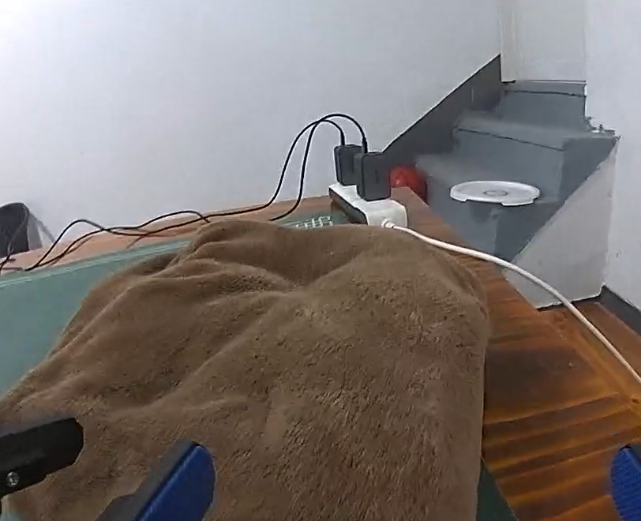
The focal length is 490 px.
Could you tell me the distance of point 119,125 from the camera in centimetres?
204.0

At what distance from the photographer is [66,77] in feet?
6.361

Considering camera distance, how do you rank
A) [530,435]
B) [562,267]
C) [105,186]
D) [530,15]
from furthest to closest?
1. [105,186]
2. [530,15]
3. [562,267]
4. [530,435]

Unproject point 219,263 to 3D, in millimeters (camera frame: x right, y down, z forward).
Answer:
(-64, 1, 302)

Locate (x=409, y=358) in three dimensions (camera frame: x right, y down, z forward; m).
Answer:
(0.037, 0.042, 0.201)

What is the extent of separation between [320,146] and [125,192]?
92.2cm

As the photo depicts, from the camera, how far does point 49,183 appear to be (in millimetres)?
2072

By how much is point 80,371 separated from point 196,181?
202.3 cm

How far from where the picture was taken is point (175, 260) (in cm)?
32.9

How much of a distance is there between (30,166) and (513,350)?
7.778ft

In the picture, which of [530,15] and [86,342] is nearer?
[86,342]

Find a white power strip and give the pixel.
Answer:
(361, 211)

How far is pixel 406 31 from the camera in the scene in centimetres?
202.6

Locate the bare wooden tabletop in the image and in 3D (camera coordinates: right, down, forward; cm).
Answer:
(571, 420), at (15.1, 9.7, 25.8)

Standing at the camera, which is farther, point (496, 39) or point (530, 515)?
point (496, 39)

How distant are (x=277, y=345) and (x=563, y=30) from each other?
1.881 metres

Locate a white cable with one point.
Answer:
[621, 359]

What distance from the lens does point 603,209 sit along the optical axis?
1396 mm

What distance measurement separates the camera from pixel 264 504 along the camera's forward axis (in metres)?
0.147

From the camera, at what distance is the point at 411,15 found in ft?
6.565
